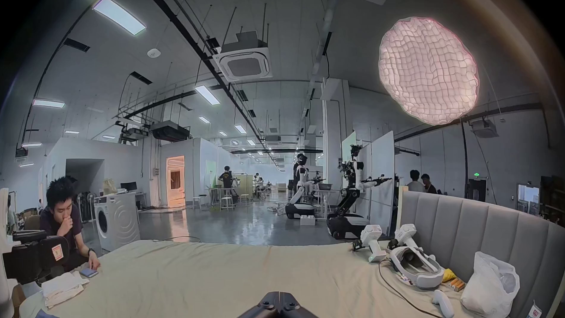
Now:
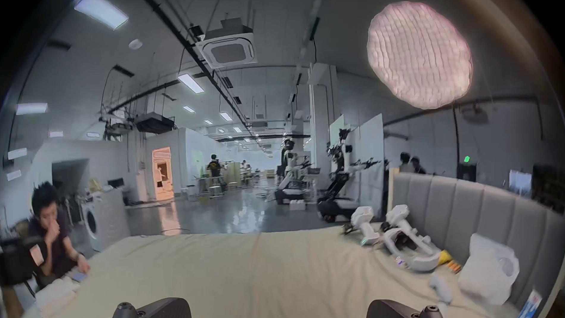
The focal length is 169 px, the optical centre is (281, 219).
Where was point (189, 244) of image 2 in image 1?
[202, 253]
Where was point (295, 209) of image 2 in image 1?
[305, 224]
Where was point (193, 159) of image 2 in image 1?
[206, 169]
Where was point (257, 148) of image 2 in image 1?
[270, 162]
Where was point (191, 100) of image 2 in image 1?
[207, 111]
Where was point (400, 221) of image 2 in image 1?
[407, 239]
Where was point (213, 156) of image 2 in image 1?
[226, 167]
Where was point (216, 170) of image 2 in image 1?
[228, 181]
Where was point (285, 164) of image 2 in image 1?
[297, 179]
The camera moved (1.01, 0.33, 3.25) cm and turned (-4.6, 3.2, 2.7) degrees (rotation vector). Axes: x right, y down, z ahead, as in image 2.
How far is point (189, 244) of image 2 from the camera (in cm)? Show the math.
Same point in image 1: (202, 253)
Lens distortion: too large to triangulate
Depth ≈ 83.2 cm
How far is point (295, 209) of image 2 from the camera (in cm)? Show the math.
Same point in image 1: (305, 224)
Lens distortion: small
Corrected for the turn = (305, 224) rotated by (4.6, -3.2, -2.7) degrees = (295, 210)
Disparity in y = 210 - 209 = 1 px, too small to triangulate
Depth ≈ 354.6 cm
